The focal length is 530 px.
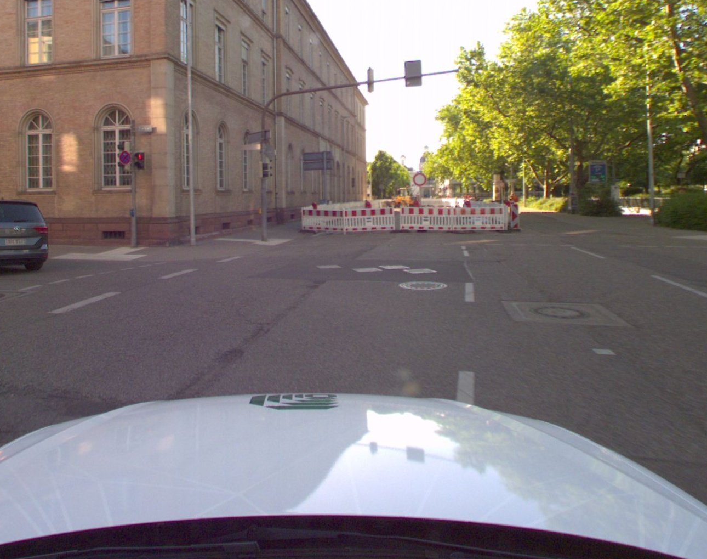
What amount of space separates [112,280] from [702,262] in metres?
11.9

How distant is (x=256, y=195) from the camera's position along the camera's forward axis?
24658mm

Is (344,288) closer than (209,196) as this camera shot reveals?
Yes

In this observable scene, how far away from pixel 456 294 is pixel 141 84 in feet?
41.6

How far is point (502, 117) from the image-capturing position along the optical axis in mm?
41862

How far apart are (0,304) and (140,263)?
547 centimetres

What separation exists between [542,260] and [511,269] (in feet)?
6.51

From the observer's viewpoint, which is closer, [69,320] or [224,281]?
[69,320]

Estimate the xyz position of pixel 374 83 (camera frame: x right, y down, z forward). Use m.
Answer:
(0.67, -6.85, 18.26)

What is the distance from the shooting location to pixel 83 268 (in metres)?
11.4

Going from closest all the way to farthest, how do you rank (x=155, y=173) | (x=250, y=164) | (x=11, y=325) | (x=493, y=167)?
(x=11, y=325), (x=155, y=173), (x=250, y=164), (x=493, y=167)

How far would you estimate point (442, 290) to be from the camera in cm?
847

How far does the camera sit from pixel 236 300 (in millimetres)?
7689

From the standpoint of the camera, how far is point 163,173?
1574 cm

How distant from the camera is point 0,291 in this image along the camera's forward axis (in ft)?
27.7

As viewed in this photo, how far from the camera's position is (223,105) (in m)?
20.1

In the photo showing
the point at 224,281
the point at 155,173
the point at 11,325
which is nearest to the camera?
the point at 11,325

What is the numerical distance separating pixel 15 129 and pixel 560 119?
30607 millimetres

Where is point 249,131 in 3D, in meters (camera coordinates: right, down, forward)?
(-4.86, -6.68, 23.45)

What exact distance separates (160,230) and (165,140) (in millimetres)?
2786

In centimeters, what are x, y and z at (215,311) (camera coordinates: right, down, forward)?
(-187, 41, 704)

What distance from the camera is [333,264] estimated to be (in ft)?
38.7

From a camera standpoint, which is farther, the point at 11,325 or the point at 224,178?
the point at 224,178
